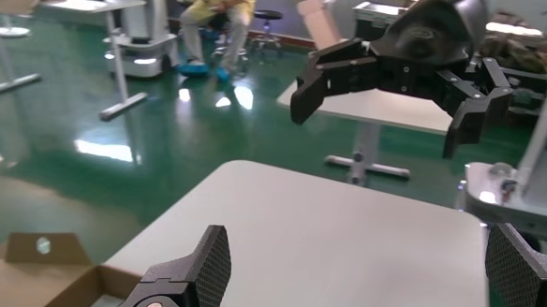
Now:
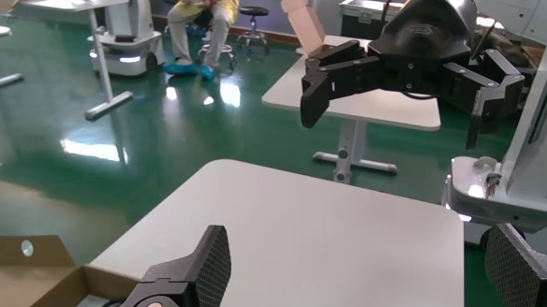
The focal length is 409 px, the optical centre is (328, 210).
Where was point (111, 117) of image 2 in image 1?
[126, 118]
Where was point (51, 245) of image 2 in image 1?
[67, 243]
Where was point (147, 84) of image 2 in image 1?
[161, 86]
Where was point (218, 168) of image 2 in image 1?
[232, 169]
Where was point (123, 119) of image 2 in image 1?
[137, 120]
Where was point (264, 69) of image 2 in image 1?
[277, 72]
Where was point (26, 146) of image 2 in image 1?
[41, 145]
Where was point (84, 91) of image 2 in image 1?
[99, 92]
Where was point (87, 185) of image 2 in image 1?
[100, 185]
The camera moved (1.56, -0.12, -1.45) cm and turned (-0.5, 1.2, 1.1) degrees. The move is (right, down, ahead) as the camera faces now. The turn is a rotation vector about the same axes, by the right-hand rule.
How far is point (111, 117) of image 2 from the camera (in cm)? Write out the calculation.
Same point in image 1: (126, 118)
Lens distortion: small
Corrected for the turn = (126, 118) rotated by (0.5, -1.2, -1.1) degrees = (113, 117)
Parallax in x = 113 − 111 = 2 px, too small to triangulate
Estimated depth ≈ 315.2 cm
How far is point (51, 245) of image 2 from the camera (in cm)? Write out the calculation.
Same point in image 1: (67, 243)
Lens distortion: small
Corrected for the turn = (67, 243) rotated by (0.5, -1.2, -1.1) degrees = (56, 245)
Parallax in x = 56 − 51 = 5 px, too small to triangulate
Estimated depth ≈ 58.5 cm
